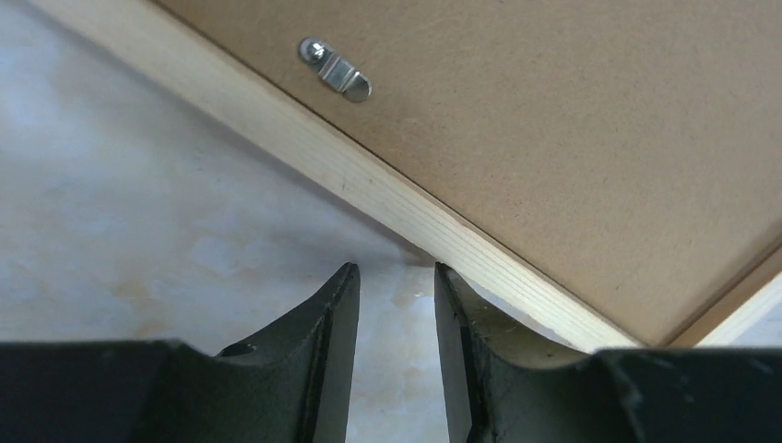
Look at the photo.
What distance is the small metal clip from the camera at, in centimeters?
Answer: Around 12.3 cm
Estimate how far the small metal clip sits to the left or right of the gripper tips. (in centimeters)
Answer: Left: 1.8 cm
